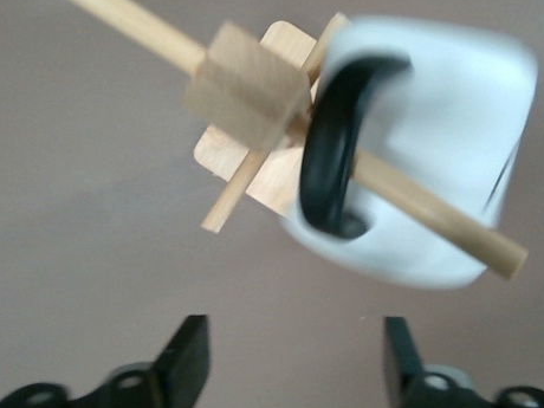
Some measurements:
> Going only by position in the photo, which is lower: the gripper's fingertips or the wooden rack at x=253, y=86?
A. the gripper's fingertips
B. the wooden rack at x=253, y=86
A
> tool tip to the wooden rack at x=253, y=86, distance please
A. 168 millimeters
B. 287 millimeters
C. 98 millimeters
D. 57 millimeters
C
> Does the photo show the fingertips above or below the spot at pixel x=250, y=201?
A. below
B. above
A
